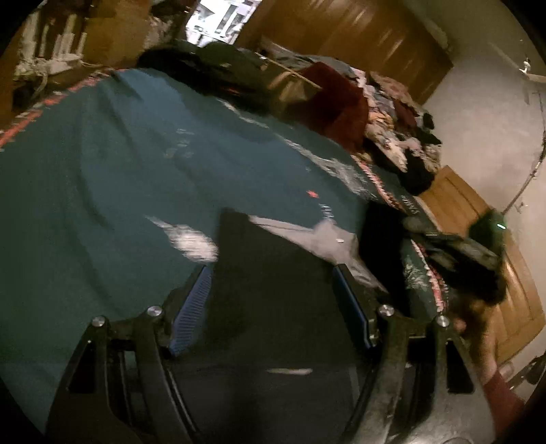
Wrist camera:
Estimate the true distance between pixel (280, 323) and pixel (316, 129). Answer: Roughly 1.23m in a straight line.
Is pixel (338, 68) more distant from the camera than 2.2m? Answer: No
How much distance separates the camera from pixel (431, 198)? Answer: It's about 1.27m away.
i need the depth for pixel (316, 129) Answer: Roughly 1.22m.
Which is at a greater distance from the camera, pixel (344, 147) or pixel (280, 323)? Answer: Pixel (344, 147), it's more distant.
Less than 1m between the lens and pixel (221, 96)? Answer: Yes
